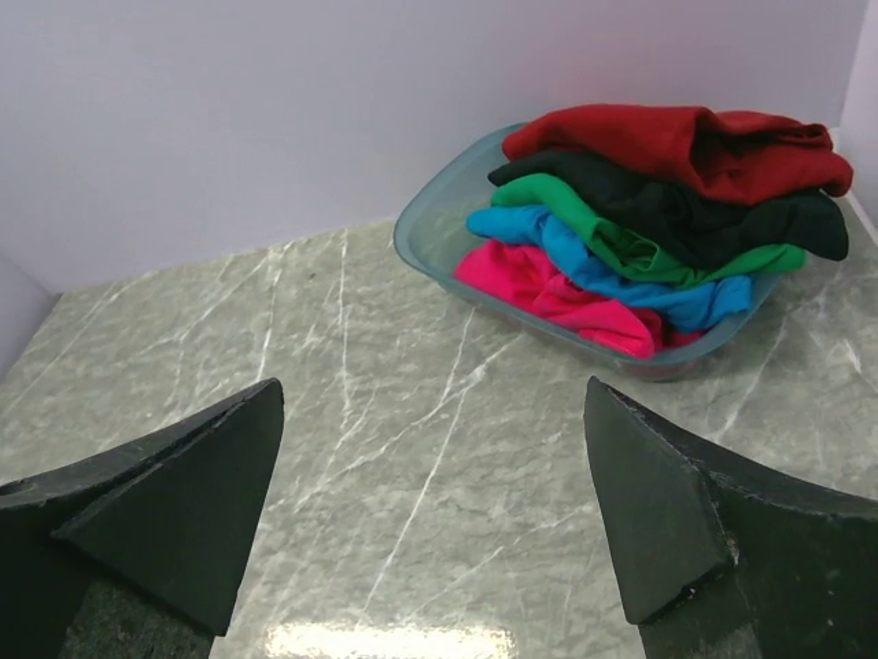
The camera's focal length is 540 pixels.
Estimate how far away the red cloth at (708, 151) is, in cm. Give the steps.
Physical size ~ 26.6 cm
Endpoints: (530, 122), (852, 175)
Size in pixels = sqrt((852 - 530)**2 + (175 - 122)**2) = 326 px
Distance from the camera = focal length * physical size / size in pixels = 540 * 26.6 / 326 = 44.1 cm
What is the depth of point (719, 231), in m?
0.389
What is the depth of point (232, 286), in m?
0.753
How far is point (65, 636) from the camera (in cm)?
7.0
